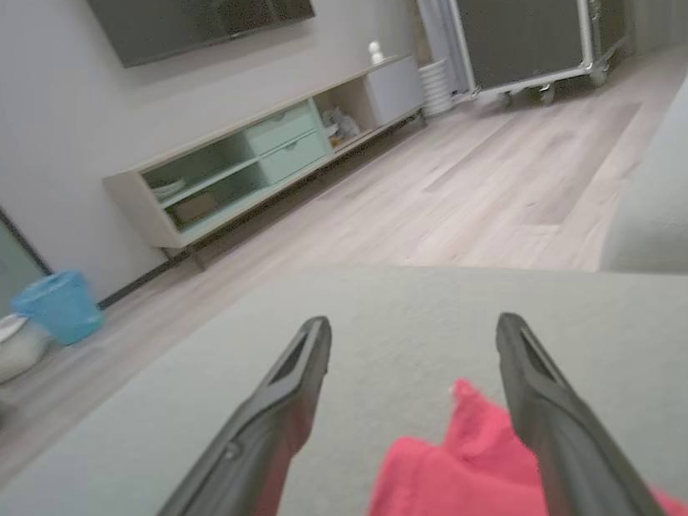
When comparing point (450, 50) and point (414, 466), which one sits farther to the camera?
point (450, 50)

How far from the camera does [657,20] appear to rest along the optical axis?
2546mm

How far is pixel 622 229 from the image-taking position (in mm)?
455

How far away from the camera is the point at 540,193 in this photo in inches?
53.08

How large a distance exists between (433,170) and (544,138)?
53.4 centimetres

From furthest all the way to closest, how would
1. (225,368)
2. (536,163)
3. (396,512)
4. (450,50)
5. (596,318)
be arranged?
1. (450,50)
2. (536,163)
3. (225,368)
4. (596,318)
5. (396,512)

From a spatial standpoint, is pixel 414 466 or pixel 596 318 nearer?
pixel 414 466

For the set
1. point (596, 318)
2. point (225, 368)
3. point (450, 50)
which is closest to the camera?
point (596, 318)

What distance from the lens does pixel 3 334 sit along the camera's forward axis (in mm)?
1777

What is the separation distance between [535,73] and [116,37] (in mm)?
2077

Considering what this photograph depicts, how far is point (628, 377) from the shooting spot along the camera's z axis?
206 mm

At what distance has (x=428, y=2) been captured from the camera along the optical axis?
10.783 ft

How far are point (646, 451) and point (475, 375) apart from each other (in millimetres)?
107

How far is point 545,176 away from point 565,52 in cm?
111.0

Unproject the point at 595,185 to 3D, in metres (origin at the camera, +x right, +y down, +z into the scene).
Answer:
(0.812, -0.242, 1.245)

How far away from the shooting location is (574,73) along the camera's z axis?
6.960ft

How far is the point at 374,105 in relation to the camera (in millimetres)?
2652

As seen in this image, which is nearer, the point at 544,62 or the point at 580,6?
the point at 580,6

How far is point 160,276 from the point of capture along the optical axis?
2.21 metres

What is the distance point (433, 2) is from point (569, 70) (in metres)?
1.71

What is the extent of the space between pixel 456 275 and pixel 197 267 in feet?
6.16

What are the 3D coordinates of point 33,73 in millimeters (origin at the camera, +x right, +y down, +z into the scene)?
(-1258, -748, 1894)

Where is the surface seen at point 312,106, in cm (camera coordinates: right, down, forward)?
(-16.1, -81.9, 235.2)
